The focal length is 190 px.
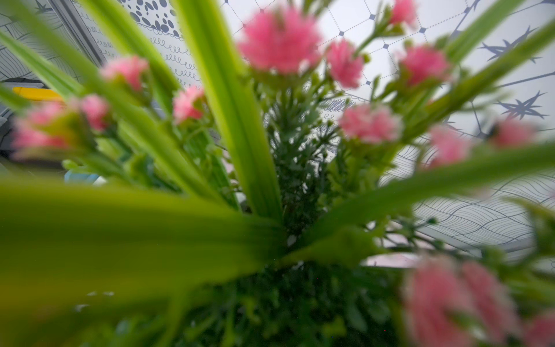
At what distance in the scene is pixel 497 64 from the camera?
0.217 feet

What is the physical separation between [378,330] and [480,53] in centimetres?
36.4

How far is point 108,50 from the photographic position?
0.542 m

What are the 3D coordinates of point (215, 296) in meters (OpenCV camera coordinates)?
(-0.018, 0.035, 0.059)

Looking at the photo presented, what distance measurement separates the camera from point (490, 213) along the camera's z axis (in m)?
0.421

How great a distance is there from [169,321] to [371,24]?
0.368 m

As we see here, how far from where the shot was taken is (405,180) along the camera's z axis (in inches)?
2.01

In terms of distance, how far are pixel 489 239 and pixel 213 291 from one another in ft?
2.278

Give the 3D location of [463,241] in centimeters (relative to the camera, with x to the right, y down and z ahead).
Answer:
(49.6, 17.4, 51.0)

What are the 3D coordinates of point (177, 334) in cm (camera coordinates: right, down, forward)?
(-2.8, 4.4, 5.6)

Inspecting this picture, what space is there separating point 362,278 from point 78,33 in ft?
2.643

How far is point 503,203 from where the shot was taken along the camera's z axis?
39.4cm

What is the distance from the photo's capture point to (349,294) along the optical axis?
6.3 centimetres

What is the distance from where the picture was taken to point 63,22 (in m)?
0.492

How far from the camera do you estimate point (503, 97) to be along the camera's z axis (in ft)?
0.911

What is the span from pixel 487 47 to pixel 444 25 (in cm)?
6.2

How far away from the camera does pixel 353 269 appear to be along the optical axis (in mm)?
60
